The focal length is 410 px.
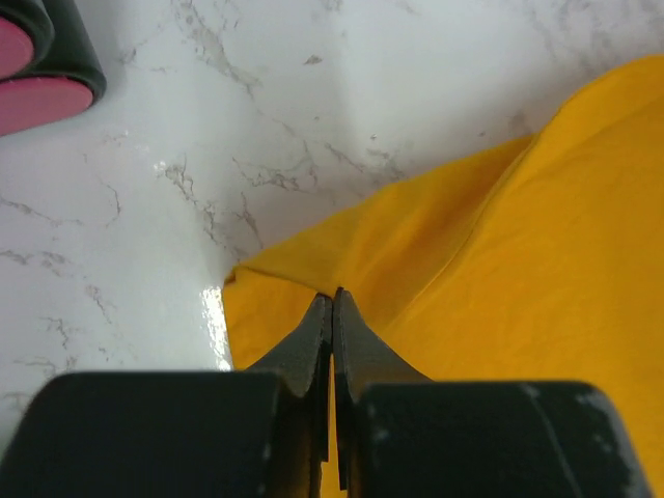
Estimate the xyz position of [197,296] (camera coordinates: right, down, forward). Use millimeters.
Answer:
(-86, 28, 250)

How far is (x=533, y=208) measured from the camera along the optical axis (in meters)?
0.271

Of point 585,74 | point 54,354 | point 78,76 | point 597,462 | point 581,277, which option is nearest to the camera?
point 597,462

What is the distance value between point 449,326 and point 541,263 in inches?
2.97

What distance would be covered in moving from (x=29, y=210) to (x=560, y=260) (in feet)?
1.066

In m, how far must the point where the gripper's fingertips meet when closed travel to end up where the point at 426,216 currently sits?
0.113

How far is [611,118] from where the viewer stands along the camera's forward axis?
0.935 feet

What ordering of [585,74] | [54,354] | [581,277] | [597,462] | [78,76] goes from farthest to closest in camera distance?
[585,74] > [581,277] > [54,354] > [78,76] > [597,462]

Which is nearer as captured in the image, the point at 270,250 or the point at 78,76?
the point at 78,76

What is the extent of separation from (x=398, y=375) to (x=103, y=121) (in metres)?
0.239

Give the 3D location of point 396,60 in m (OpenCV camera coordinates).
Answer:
(0.039, -0.127, 0.271)

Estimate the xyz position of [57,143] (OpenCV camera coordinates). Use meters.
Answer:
(-0.161, -0.061, 0.232)

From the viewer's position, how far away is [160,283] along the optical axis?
245 millimetres

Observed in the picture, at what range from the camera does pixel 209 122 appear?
9.77 inches

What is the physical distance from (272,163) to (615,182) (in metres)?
0.234

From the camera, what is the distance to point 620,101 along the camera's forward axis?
28.1 centimetres

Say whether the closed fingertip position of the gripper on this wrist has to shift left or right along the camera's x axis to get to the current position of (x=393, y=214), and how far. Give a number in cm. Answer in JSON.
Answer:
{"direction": "right", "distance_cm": 3.4}

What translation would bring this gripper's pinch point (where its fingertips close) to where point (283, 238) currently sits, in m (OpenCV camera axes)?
(-0.033, -0.026, 0.110)

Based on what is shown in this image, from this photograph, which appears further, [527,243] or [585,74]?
[585,74]

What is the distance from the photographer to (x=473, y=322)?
0.249 m

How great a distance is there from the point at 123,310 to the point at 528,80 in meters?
0.314

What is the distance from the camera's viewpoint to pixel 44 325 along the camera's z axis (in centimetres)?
23.3

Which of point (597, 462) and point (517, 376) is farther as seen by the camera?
point (517, 376)

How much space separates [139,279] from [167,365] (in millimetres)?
55

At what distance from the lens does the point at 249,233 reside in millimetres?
255

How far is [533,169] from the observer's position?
0.893 ft

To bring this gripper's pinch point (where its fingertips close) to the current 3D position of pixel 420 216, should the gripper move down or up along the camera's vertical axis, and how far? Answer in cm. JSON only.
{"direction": "up", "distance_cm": 3.9}
